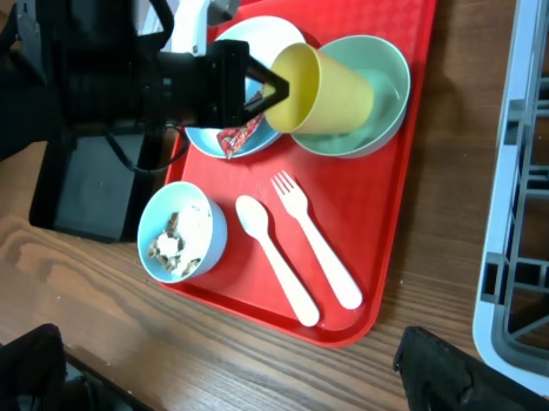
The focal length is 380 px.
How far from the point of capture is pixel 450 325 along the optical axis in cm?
32.8

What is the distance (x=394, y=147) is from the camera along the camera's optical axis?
378 millimetres

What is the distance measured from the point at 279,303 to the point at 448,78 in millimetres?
272

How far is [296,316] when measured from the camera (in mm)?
386

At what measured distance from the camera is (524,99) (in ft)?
0.811

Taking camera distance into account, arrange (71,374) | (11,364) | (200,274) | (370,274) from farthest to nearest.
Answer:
(71,374)
(200,274)
(370,274)
(11,364)

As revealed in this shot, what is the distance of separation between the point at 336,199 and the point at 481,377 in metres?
0.327

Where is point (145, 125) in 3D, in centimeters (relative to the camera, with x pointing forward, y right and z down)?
(27.9, -9.8, -6.1)

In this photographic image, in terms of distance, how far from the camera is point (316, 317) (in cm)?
37.3

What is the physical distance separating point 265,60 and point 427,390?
17.95 inches

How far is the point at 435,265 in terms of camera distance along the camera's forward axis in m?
0.343

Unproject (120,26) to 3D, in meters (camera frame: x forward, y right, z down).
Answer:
(0.233, -0.098, -0.115)

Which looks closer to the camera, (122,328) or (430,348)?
(430,348)

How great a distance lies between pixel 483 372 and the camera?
0.073 meters

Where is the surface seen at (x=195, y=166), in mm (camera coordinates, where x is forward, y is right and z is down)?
(500, -106, -52)

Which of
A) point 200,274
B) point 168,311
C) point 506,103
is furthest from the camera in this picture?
point 168,311

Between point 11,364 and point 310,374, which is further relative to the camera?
point 310,374

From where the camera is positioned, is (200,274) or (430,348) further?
(200,274)

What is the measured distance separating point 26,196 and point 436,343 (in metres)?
0.830

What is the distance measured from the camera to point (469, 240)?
1.100 feet

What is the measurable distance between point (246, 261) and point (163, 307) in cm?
14.0

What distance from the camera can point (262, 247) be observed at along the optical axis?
41.4 centimetres
